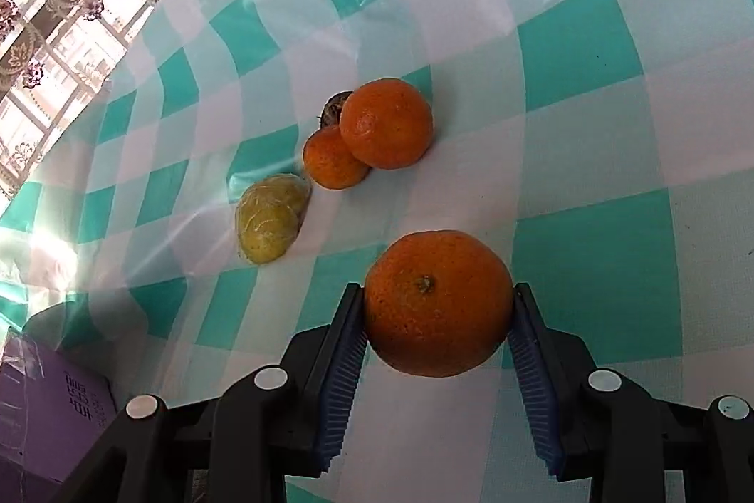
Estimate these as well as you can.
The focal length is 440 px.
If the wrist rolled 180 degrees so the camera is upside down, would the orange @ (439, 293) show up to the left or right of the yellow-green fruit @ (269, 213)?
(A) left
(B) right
A
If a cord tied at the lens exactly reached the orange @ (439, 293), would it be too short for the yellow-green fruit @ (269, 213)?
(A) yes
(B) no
A
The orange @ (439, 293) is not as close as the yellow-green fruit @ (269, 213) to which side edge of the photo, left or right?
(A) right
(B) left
B
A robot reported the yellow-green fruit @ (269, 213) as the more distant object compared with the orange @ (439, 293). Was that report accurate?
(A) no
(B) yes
B
